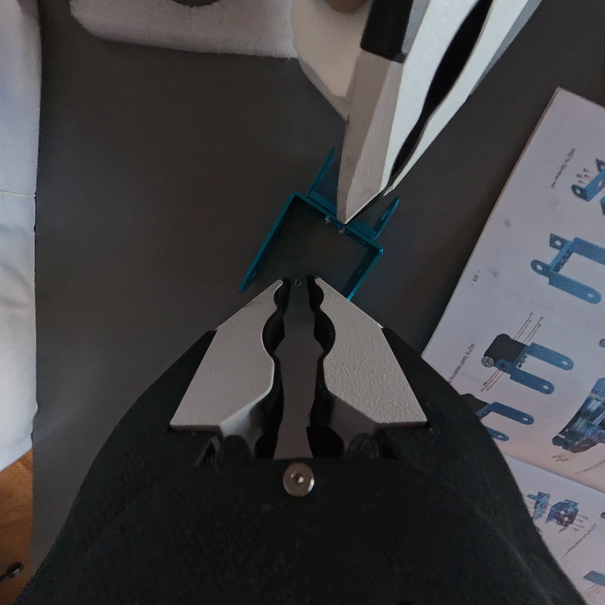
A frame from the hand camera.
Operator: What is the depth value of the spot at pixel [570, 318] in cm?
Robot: 15.2 centimeters
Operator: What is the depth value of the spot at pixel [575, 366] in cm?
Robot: 15.4 centimeters
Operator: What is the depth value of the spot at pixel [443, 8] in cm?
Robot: 6.4 centimeters
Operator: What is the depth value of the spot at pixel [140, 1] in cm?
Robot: 12.5 centimeters
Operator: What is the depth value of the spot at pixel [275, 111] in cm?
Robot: 14.2 centimeters
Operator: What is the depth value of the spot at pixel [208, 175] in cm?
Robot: 15.1 centimeters
